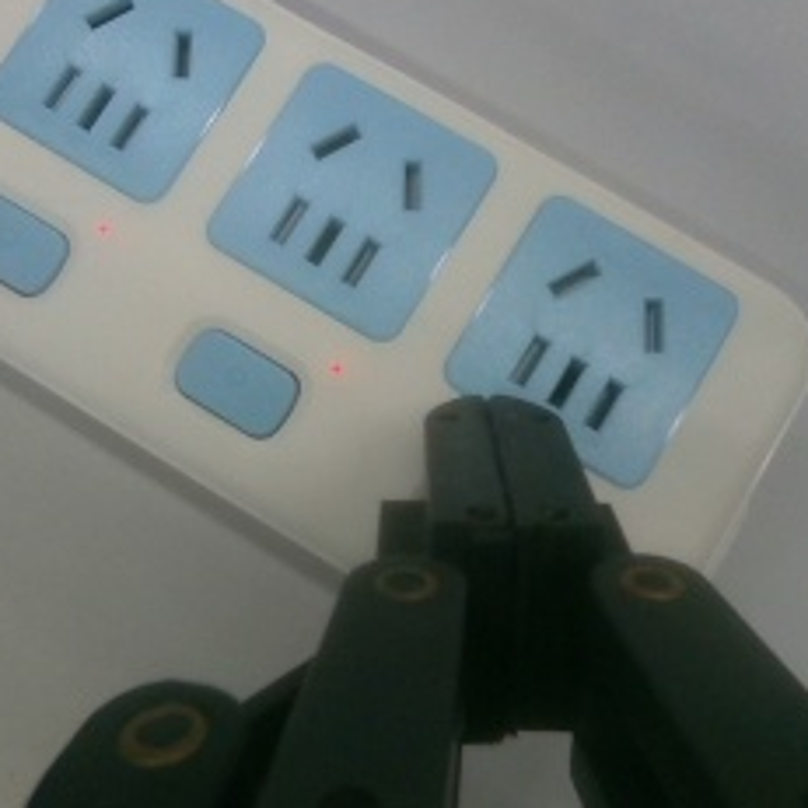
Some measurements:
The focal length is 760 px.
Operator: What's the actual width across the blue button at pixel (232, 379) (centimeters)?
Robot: 1.1 centimeters
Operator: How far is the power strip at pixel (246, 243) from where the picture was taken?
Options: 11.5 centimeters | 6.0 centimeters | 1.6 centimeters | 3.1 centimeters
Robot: 11.5 centimeters
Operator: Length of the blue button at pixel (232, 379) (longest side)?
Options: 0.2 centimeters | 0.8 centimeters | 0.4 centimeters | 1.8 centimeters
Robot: 1.8 centimeters
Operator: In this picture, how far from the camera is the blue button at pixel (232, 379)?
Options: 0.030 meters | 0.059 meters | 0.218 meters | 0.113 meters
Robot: 0.113 meters
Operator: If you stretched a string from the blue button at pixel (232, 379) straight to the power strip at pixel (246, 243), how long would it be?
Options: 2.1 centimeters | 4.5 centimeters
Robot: 2.1 centimeters
